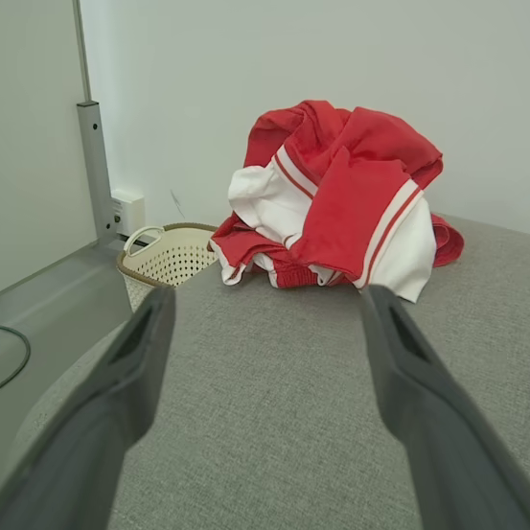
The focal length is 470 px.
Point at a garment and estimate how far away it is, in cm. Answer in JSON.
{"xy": [334, 200], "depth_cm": 32.2}
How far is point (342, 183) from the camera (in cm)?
32.7
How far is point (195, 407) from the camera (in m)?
0.282
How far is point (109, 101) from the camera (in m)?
0.941
